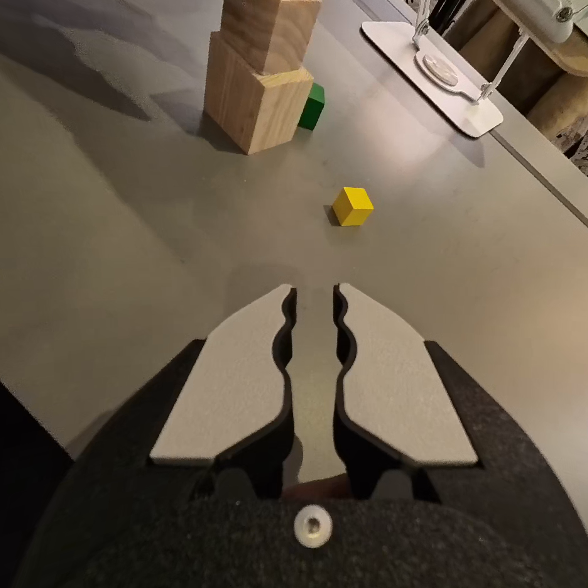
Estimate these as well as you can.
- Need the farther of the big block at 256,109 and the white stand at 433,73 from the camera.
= white stand
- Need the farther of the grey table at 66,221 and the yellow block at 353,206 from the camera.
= yellow block
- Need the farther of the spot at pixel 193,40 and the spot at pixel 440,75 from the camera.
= spot at pixel 440,75
